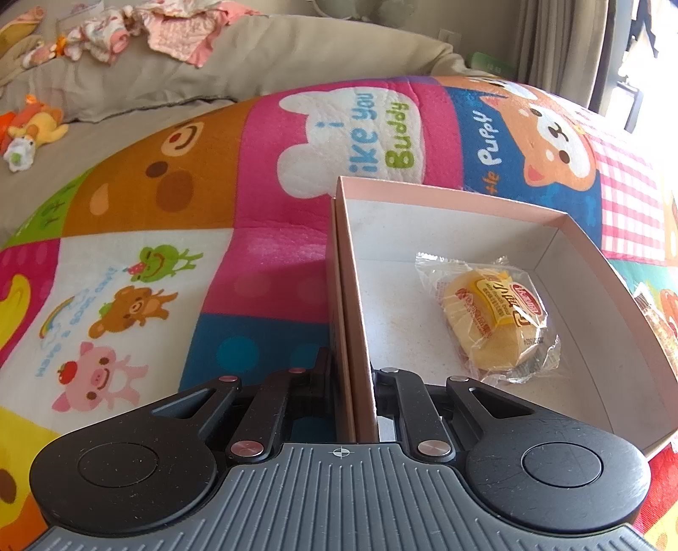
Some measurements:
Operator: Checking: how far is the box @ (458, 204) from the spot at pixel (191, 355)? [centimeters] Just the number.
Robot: 19.6
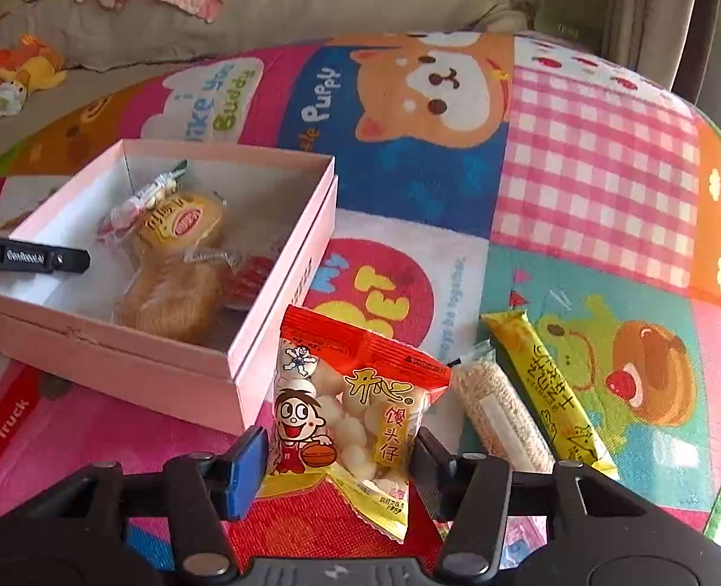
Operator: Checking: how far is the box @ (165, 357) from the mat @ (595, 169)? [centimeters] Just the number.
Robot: 35.8
